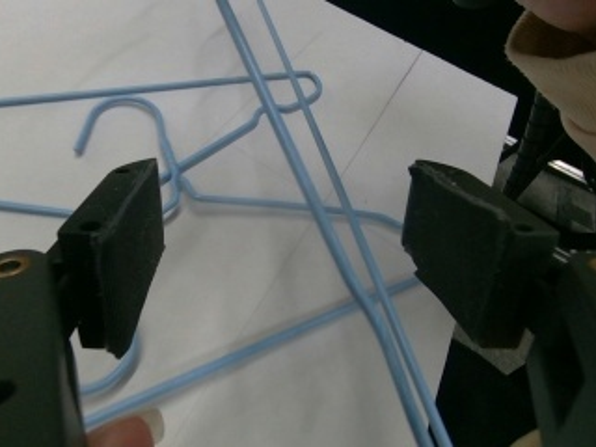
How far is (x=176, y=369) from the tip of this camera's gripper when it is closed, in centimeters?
12.8

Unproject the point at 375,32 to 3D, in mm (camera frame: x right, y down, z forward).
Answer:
(78, -197, 424)

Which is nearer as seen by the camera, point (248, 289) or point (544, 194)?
point (248, 289)

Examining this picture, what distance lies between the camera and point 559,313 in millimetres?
77

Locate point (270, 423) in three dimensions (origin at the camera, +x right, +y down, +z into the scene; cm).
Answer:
(-1.4, 9.7, 19.6)

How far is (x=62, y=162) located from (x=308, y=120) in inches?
7.16

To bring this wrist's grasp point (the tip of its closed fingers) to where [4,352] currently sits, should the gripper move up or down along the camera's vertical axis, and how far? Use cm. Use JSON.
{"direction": "down", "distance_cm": 2.3}

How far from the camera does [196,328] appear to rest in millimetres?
208

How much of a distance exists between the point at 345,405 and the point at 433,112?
0.890ft

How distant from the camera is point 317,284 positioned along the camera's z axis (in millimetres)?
245

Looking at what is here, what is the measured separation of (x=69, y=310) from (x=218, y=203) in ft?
0.602

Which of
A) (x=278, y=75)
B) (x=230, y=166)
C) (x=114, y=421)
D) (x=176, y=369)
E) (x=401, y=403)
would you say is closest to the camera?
(x=114, y=421)

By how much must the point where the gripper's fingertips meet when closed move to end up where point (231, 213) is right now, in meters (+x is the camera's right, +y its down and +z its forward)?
(-0.037, -0.002, 0.147)

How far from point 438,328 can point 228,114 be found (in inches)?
8.12

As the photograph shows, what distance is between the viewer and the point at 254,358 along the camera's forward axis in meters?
0.210

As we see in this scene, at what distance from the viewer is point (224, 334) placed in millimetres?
212

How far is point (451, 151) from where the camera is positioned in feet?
1.159

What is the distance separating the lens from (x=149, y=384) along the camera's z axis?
0.187 meters

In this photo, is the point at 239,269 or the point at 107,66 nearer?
the point at 239,269

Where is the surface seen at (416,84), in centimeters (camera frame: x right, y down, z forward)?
(11.0, -13.1, 39.3)

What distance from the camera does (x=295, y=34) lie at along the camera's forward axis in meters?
0.384

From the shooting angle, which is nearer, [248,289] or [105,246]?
[105,246]

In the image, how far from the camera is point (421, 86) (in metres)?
0.394

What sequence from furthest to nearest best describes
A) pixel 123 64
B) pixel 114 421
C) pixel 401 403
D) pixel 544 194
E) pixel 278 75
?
pixel 544 194
pixel 278 75
pixel 123 64
pixel 401 403
pixel 114 421

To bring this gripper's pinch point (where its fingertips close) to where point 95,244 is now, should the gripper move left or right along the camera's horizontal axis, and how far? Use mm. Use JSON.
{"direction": "left", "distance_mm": 32}

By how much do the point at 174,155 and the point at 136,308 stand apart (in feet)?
0.627

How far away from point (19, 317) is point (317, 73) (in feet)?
1.121
